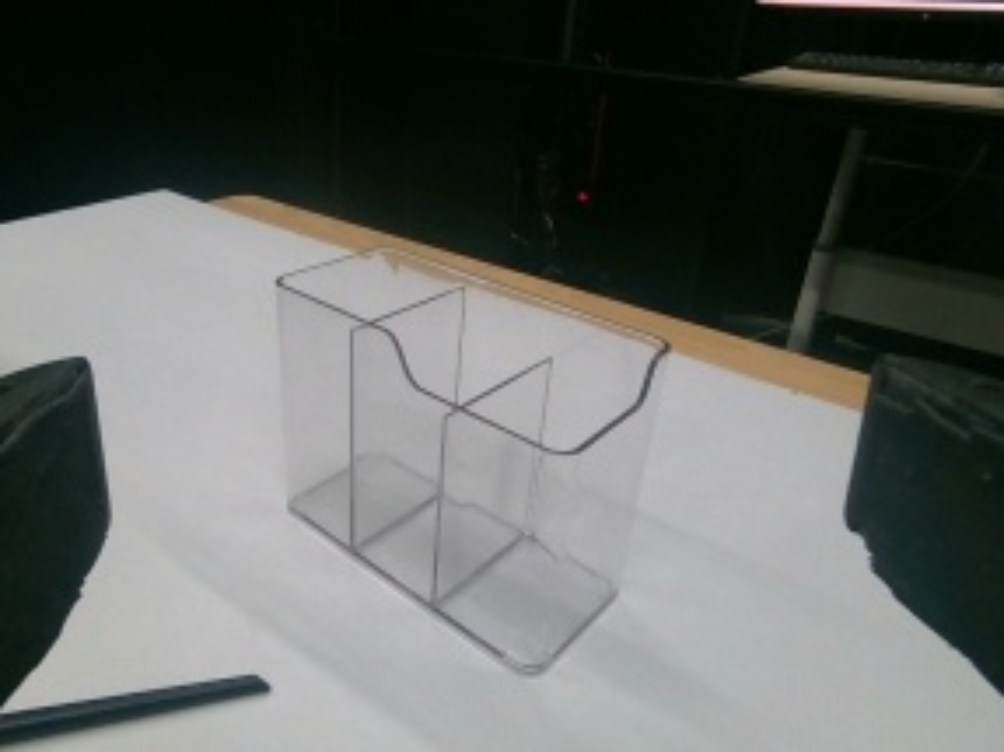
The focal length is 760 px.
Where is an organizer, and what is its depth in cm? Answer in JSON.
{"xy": [470, 505], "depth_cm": 23.6}
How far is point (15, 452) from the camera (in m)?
0.070
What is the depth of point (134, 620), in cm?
25.9
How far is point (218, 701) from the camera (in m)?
0.231
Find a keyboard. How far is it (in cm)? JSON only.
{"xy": [830, 61], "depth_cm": 135.2}
